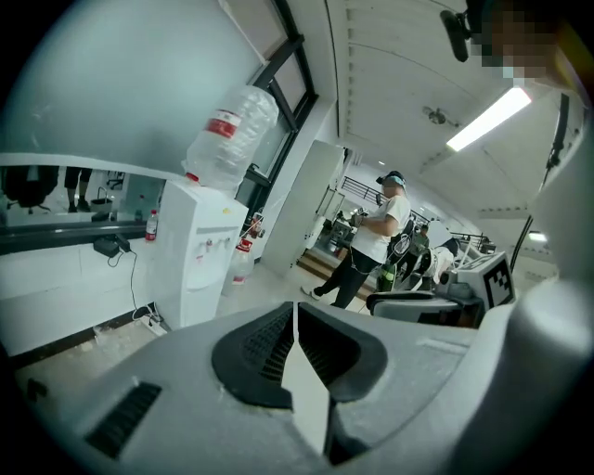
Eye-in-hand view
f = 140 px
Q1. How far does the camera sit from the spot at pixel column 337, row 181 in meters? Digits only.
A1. 2.10

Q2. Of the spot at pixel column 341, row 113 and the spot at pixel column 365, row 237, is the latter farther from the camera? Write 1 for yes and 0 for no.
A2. 0

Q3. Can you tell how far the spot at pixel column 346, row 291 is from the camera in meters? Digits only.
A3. 1.33

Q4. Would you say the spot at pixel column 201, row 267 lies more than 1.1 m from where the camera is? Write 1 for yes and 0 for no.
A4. 0

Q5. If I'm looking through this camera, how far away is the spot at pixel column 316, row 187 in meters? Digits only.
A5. 1.71

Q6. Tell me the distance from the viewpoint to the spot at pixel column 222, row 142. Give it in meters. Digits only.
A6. 0.44

